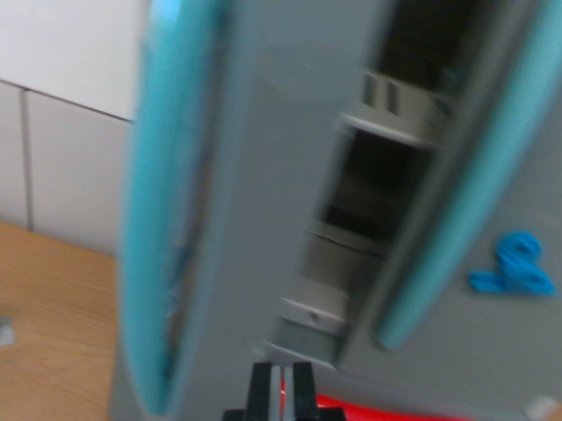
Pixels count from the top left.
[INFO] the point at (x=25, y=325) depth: 22.7 inches
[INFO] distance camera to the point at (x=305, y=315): 16.9 inches
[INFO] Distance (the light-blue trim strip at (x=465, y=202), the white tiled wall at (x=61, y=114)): 18.5 inches
